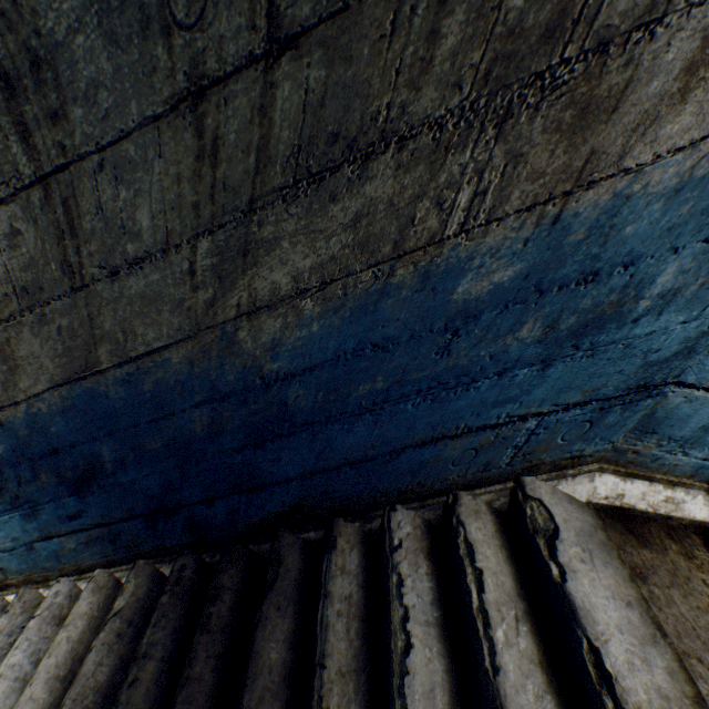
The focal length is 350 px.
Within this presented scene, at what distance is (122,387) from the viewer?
4.36 feet

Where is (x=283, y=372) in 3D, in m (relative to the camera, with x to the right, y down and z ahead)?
(-0.26, 0.07, 1.28)

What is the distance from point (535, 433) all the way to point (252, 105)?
1.45m

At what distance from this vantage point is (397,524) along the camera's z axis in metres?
1.62

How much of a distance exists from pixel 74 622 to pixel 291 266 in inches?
90.7

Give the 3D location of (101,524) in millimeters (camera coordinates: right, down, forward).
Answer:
(-1326, 891, 1856)

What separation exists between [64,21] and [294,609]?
2.01 m

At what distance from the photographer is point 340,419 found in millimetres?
1399

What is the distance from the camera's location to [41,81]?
779 millimetres

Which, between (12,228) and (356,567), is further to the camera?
(356,567)

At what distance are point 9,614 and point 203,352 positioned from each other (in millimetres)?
2369

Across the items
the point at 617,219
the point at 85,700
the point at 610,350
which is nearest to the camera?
the point at 617,219

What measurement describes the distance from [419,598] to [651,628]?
2.45 ft

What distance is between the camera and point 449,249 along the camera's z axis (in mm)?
1018

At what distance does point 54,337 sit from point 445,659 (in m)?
1.75

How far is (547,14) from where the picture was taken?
2.42ft

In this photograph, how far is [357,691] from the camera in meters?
1.25

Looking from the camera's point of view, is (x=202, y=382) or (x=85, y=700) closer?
(x=202, y=382)

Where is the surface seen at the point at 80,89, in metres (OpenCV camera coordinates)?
(-0.61, -0.59, 0.79)

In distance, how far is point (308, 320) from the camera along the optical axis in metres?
1.16

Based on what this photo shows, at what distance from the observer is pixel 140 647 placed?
1.63 m

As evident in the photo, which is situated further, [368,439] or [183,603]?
[183,603]

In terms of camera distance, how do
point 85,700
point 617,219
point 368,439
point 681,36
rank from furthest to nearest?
1. point 85,700
2. point 368,439
3. point 617,219
4. point 681,36
